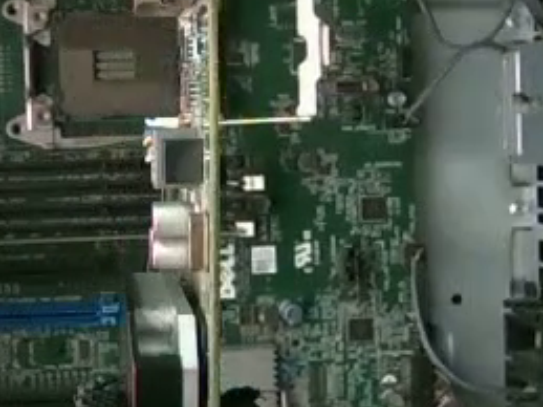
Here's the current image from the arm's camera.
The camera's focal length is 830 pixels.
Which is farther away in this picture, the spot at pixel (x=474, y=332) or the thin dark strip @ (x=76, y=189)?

The spot at pixel (x=474, y=332).

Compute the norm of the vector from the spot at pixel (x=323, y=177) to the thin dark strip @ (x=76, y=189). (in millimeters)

About 118 mm.

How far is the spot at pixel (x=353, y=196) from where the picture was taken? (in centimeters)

About 41.0 cm.

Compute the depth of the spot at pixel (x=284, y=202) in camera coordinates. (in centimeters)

About 40.3 cm.

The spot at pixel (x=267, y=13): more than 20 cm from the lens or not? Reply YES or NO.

YES.

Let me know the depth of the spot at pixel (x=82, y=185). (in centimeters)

About 38.1 cm.

